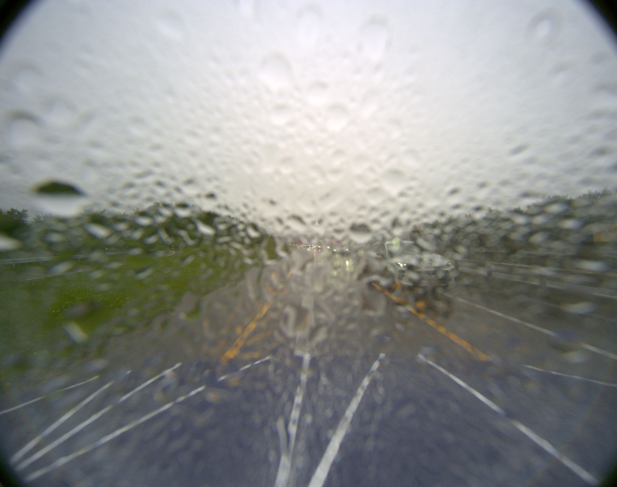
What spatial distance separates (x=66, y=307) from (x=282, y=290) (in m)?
6.25

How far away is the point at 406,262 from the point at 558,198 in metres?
45.0

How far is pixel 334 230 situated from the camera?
74423 mm

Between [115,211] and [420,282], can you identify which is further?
[115,211]

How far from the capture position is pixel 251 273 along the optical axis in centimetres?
1256

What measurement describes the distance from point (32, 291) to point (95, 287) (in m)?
1.66

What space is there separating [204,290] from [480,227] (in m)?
57.6

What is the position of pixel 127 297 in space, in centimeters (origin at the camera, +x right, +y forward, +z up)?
(-639, 759, -181)

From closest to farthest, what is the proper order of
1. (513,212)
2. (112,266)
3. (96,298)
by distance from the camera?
(96,298) < (112,266) < (513,212)

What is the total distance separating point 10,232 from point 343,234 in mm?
67010

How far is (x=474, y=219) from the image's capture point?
49714 mm

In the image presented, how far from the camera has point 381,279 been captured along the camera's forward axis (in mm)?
7714

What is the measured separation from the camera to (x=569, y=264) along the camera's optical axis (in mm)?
11023

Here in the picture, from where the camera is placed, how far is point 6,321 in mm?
5059

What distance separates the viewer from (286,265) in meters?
16.8

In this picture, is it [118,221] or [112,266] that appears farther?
[118,221]

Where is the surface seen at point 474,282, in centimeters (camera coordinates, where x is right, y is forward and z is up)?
(540, 711, -119)

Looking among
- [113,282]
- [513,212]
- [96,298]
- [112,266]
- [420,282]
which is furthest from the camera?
[513,212]

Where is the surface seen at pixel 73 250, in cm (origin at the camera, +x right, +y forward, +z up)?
(-2689, 2470, -52)

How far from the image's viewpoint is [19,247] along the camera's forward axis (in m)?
19.4

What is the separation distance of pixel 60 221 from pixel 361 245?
132 feet

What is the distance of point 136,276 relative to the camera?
36.3 ft

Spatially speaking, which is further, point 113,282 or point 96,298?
point 113,282
